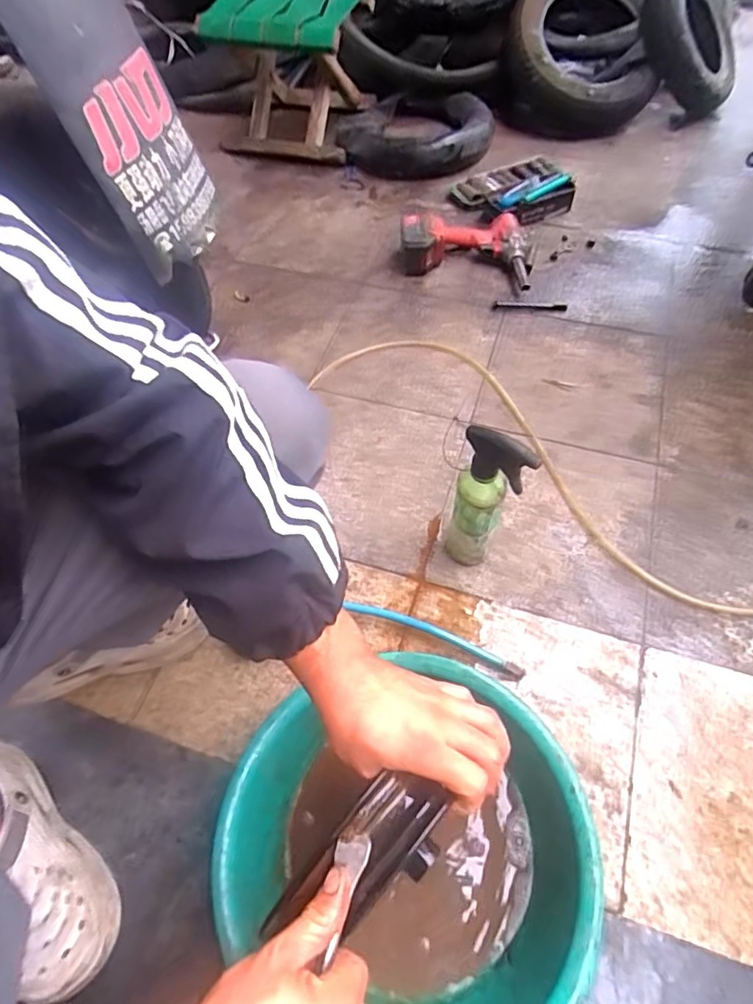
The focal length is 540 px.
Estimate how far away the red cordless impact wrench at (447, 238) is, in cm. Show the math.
Edge pixels: (400, 254), (526, 252)
Actual size across the view: about 26.2 cm
Size in the image = sqrt((526 - 400)^2 + (254 - 252)^2) = 126 px
Depth = focal length * actual size / size in the image = 540 * 26.2 / 126 = 112.3 cm
